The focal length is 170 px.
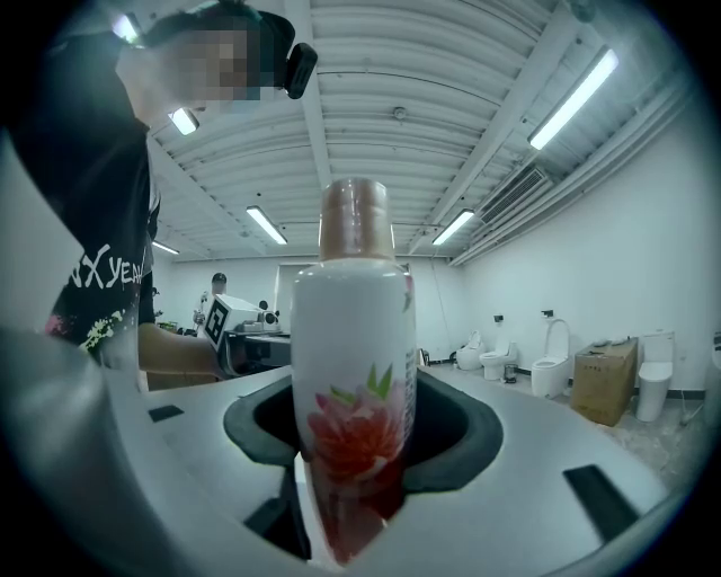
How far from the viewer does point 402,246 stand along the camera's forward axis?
449.4cm

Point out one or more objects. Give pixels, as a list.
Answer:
- white bottle (352,371)

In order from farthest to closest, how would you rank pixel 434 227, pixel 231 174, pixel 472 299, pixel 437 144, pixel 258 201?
pixel 472 299, pixel 434 227, pixel 258 201, pixel 231 174, pixel 437 144

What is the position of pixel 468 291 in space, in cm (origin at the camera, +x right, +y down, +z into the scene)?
(305.5, 5.6, 447.7)

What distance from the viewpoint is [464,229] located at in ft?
11.413

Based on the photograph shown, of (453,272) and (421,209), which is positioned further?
(453,272)

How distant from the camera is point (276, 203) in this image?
2616 millimetres

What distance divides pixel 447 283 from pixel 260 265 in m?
5.501

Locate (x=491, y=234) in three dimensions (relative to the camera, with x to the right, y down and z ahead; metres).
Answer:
(2.582, -1.090, 2.844)

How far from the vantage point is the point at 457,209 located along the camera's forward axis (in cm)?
275.5

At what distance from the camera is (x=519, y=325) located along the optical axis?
266.3cm

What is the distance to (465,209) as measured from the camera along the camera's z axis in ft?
7.503

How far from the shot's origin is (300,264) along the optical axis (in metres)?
4.691

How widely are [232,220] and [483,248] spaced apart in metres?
5.470

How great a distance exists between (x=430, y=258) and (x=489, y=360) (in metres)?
3.094

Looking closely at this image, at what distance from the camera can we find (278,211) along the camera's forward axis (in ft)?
9.331

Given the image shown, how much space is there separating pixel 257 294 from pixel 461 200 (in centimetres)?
536.4

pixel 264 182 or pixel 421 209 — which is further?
pixel 421 209
